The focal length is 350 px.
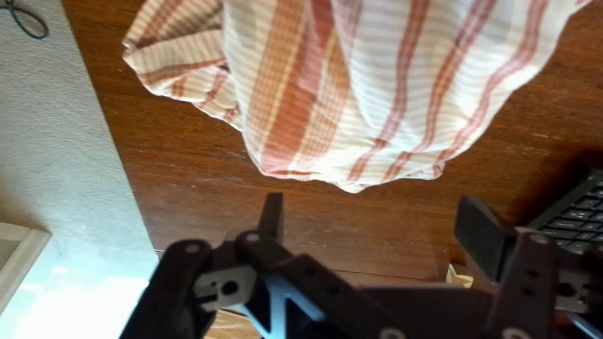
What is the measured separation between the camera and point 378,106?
0.207 meters

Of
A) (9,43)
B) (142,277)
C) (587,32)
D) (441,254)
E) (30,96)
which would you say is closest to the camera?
(587,32)

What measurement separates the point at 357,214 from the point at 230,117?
0.186 metres

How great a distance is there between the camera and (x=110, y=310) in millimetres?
2735

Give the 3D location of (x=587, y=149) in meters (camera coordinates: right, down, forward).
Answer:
(0.249, -0.019, 0.304)

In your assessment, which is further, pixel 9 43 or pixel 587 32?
pixel 9 43

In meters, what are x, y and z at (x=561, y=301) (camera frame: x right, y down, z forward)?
(0.085, 0.043, 0.115)

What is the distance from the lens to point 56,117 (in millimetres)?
1293

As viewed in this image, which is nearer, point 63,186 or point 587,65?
point 587,65

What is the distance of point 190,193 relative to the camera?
0.386 m

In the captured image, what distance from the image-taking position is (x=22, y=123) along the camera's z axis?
1329 millimetres

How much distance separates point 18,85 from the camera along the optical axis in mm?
1198

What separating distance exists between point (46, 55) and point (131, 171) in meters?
1.044

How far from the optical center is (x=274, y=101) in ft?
0.739

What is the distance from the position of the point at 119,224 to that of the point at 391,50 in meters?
1.937

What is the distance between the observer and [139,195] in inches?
15.46

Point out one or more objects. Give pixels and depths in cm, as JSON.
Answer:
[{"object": "towel", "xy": [391, 94], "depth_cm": 20.0}]

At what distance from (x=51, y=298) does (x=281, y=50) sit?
318.6cm
